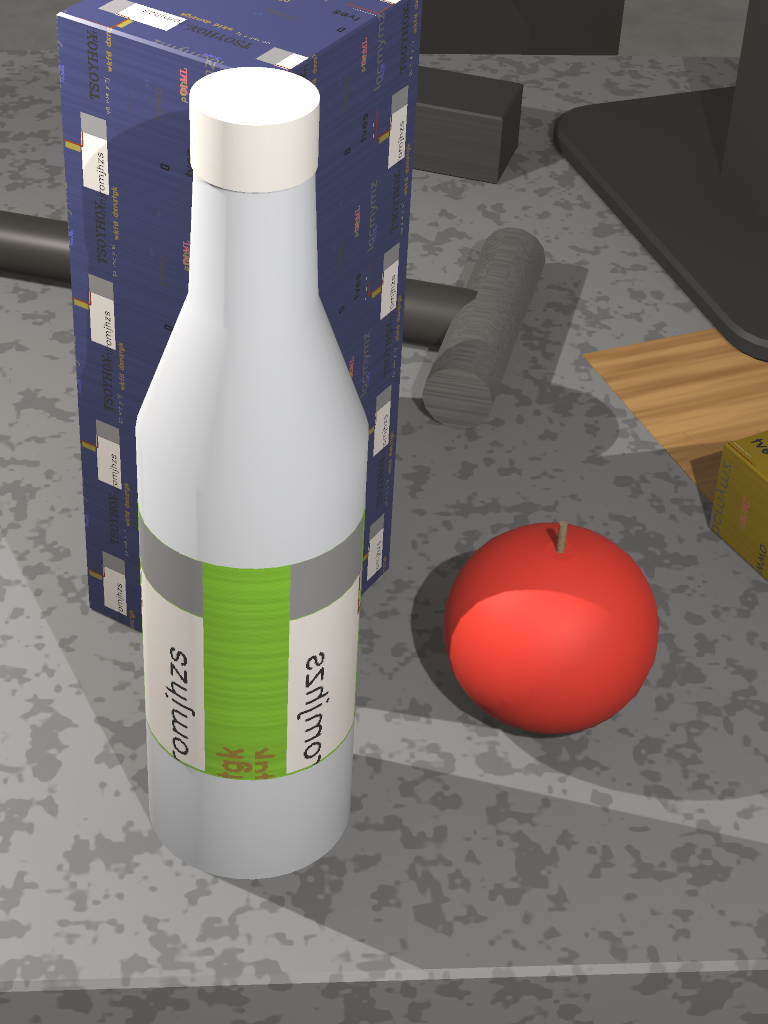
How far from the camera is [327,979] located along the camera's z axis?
1.843 feet

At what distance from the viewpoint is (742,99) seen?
887 millimetres

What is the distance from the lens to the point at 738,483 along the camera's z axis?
704 mm

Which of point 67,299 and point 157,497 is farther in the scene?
point 67,299

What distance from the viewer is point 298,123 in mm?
463

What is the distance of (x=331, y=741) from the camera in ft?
1.869

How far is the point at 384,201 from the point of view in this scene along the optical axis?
600 millimetres

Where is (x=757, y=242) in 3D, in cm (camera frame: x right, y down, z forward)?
(15.9, -11.5, 87.2)

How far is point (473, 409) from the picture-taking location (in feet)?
2.505

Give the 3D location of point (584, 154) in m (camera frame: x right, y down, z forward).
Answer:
(0.091, -0.162, 0.929)

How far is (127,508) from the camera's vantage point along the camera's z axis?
641mm

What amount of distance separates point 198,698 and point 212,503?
67 mm

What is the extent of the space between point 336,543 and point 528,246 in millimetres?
336

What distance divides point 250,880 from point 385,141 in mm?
216

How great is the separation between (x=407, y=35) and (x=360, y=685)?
20.6 centimetres

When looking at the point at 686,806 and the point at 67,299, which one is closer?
the point at 686,806

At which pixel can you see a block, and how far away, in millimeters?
(465, 124), 910 millimeters
